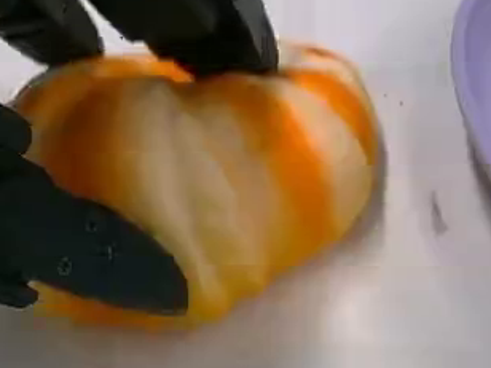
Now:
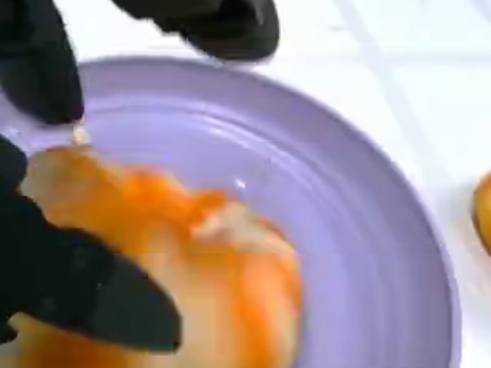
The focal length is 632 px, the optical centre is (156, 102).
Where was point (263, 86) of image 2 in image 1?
out of view
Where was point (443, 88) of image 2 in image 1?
out of view
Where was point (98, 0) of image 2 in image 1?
out of view
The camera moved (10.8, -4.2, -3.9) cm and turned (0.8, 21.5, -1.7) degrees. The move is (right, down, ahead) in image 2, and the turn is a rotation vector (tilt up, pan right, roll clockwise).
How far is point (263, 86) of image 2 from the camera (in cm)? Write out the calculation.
In image 1: out of view, so can't triangulate
Depth ≈ 27.1 cm
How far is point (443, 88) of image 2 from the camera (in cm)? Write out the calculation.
In image 1: out of view, so can't triangulate
Depth ≈ 31.9 cm
